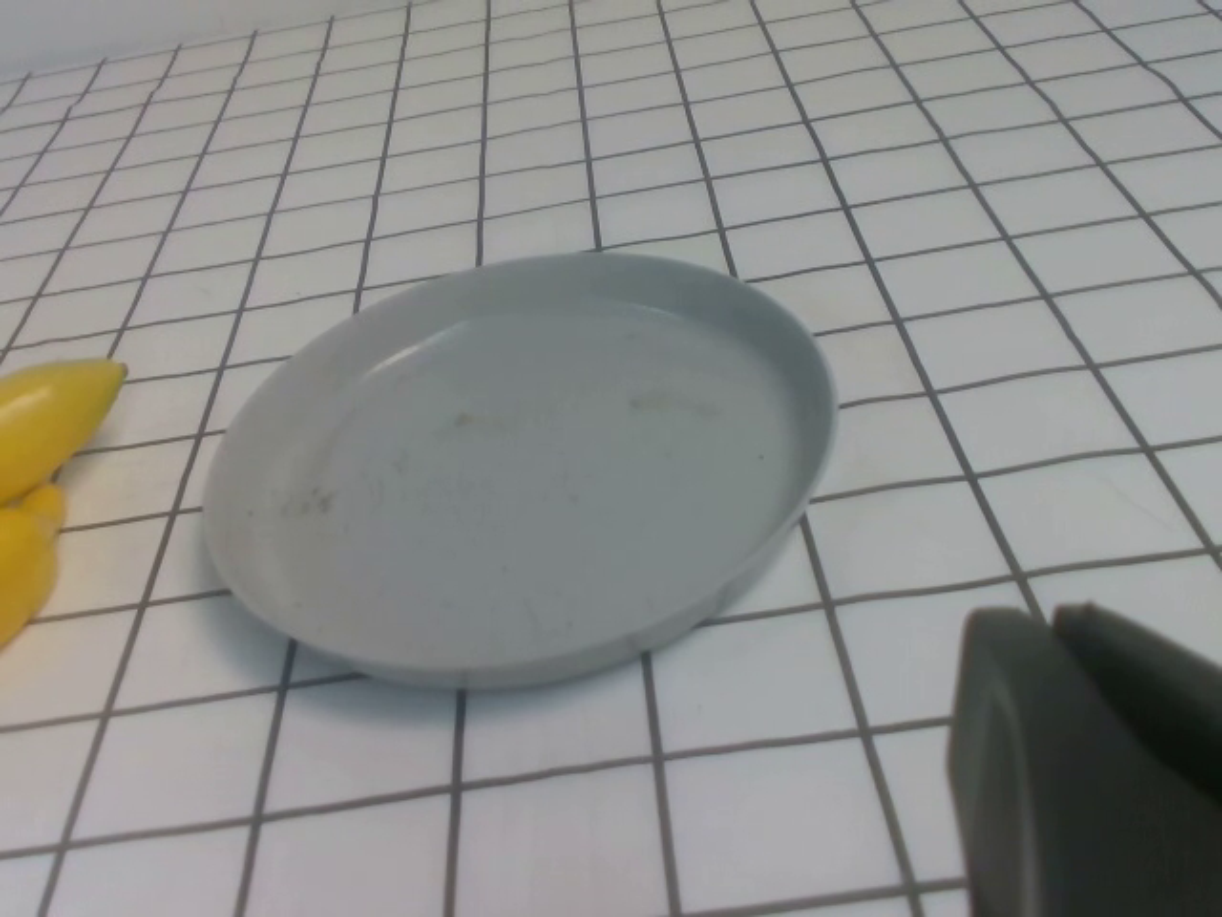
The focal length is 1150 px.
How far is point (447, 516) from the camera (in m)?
0.348
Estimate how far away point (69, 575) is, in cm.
35.9
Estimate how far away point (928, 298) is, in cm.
39.9
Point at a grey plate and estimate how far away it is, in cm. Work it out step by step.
Position in the image: (526, 461)
Edges: (208, 553), (836, 395)
Apparent size = sqrt((836 - 208)^2 + (553 - 395)^2) = 648 px
Real size ≈ 18.7 cm
Depth = focal length * real size / apparent size = 1150 * 18.7 / 648 = 33.2 cm
